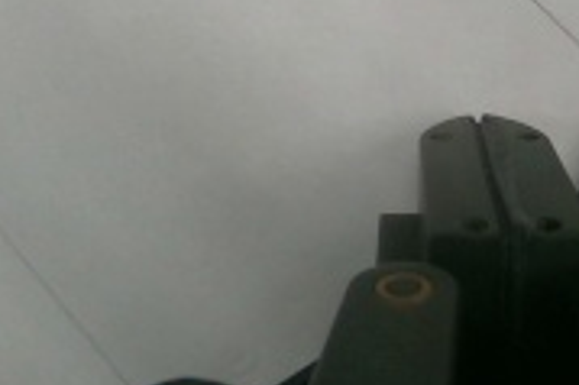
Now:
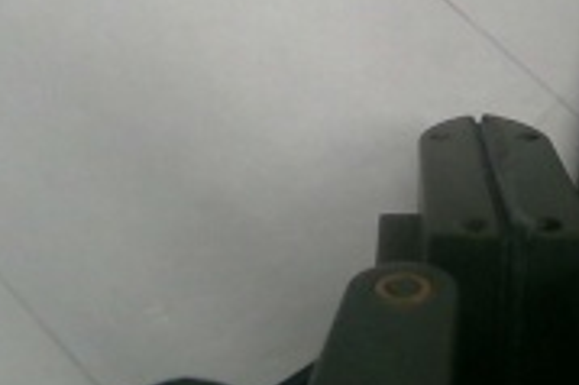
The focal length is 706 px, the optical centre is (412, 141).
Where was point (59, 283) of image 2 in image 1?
[133, 328]
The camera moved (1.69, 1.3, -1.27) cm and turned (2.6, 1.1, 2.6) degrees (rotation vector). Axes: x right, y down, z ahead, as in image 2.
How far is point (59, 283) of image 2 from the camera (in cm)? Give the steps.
Match in image 1: (133, 328)
Lens distortion: small
Corrected for the turn = (133, 328) rotated by (-2.6, -1.1, -2.6) degrees = (123, 377)
Shift in y = 377 - 283 = 94 px
Pixels from centre = 377 - 141 = 236 px
Depth = (focal length * move down - pixels from centre * move ahead) / shift = (706 * 1.3 - 236 * (-1.27)) / 94 = (917.8 - (-299.72)) / 94 = 1217.52 / 94 = 13.0 cm
